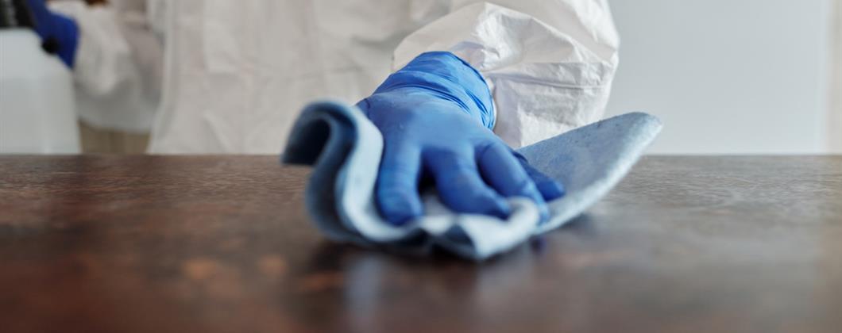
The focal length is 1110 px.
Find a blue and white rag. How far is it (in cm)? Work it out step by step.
Location: (439, 225)
Opposite edges: (308, 189), (625, 175)
Apparent span = √((625 − 308)² + (189 − 175)²) = 317 px
True span ≈ 24.6 cm
Depth = focal length × true span / apparent span = 1110 × 24.6 / 317 = 86.1 cm
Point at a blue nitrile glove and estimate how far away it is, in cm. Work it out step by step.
Location: (446, 143)
Opposite edges: (384, 82), (546, 216)
Apparent span = √((546 − 384)² + (216 − 82)²) = 210 px
True span ≈ 17.8 cm
Depth = focal length × true span / apparent span = 1110 × 17.8 / 210 = 94.1 cm
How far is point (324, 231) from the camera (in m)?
0.853
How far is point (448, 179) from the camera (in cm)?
89.7
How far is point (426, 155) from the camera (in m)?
0.932
